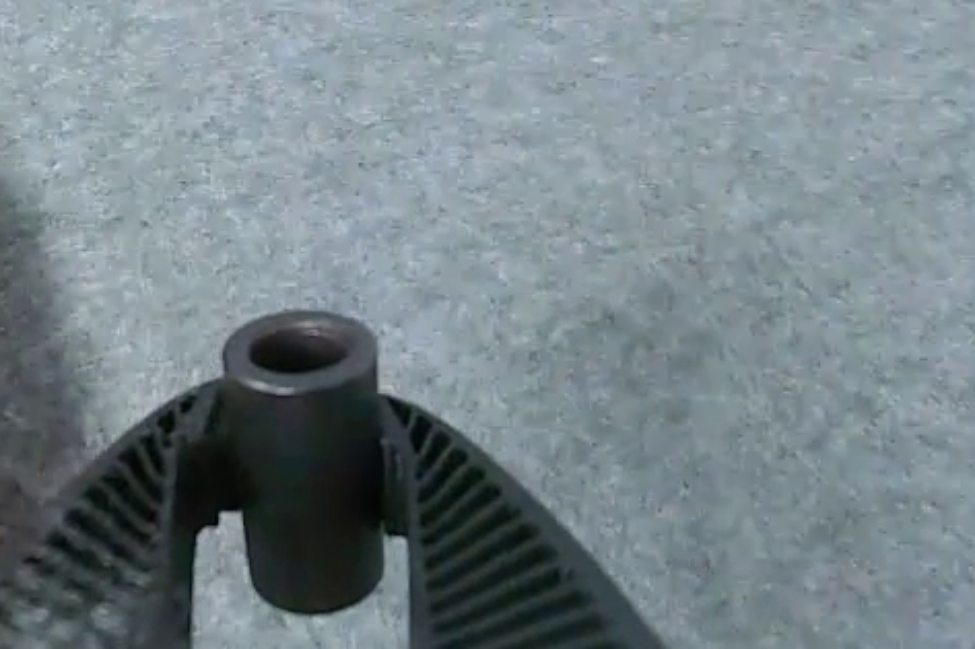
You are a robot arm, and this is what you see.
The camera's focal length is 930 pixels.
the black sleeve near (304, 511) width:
0.02 m.
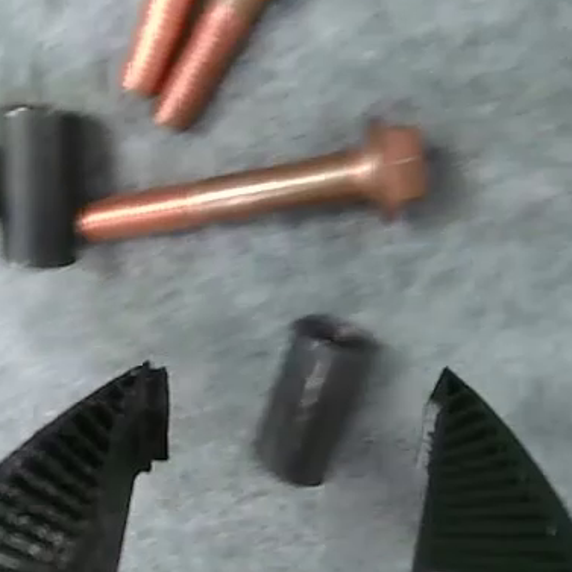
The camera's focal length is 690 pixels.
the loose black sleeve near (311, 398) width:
0.02 m.
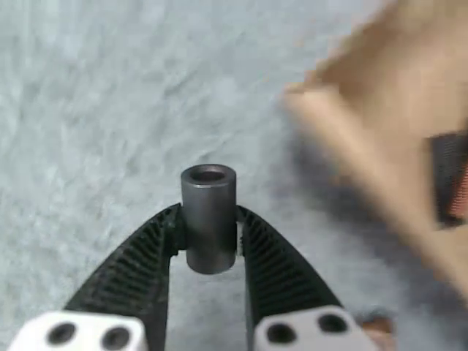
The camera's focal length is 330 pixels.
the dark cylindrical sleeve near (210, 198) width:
0.02 m.
